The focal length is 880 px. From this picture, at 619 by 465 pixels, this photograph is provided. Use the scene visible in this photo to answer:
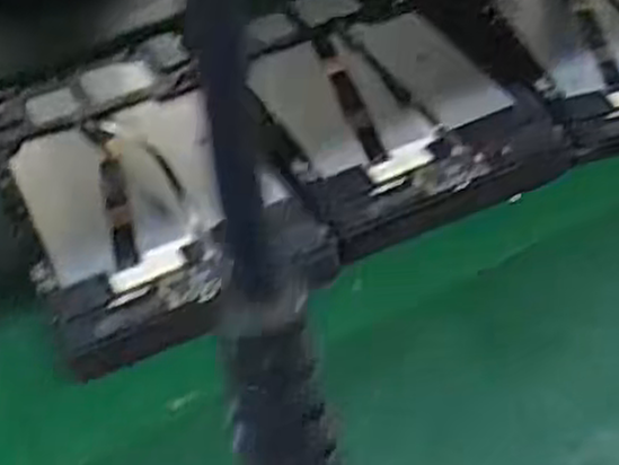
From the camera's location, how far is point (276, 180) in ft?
1.599

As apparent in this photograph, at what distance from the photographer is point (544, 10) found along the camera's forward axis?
1.892 ft

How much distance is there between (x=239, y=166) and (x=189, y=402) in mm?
145

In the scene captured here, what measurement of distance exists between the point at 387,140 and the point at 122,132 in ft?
0.511

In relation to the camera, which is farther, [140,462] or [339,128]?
[339,128]

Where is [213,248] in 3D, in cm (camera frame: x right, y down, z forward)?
(-4.9, 0.9, 45.5)

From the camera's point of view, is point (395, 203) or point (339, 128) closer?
point (395, 203)

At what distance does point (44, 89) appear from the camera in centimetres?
56.8

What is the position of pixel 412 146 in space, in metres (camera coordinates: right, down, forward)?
(0.058, -0.048, 0.497)

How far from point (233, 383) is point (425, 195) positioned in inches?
5.67

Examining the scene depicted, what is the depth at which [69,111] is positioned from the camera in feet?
1.817

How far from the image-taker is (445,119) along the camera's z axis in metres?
0.508

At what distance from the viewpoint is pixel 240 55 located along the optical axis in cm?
56.3

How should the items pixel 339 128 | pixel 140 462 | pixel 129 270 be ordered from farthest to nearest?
pixel 339 128
pixel 129 270
pixel 140 462

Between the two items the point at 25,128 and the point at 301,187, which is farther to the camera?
the point at 25,128

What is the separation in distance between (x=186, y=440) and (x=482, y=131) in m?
0.236

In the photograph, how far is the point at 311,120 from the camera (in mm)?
524

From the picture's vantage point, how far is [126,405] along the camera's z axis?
0.416 meters

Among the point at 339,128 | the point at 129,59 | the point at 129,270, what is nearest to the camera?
the point at 129,270

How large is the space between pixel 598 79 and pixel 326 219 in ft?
0.645

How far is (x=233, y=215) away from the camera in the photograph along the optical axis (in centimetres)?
46.9

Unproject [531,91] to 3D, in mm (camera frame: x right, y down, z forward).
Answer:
(132, -83, 525)
